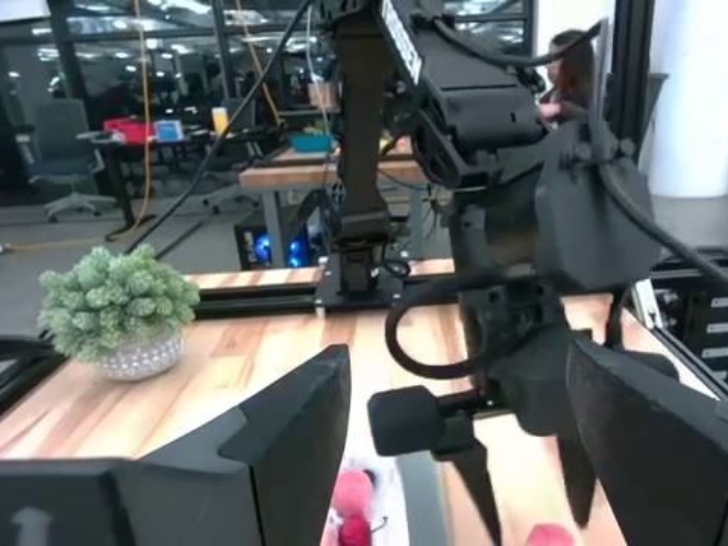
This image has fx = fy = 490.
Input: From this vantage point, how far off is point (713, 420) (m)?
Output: roughly 0.063 m
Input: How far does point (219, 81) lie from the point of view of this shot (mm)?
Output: roughly 4692 mm
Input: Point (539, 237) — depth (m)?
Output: roughly 0.208 m
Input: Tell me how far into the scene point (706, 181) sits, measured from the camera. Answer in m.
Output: roughly 4.033 m
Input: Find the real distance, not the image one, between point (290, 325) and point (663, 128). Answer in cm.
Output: roughly 461.1 cm
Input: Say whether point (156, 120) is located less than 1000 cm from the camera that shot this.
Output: yes
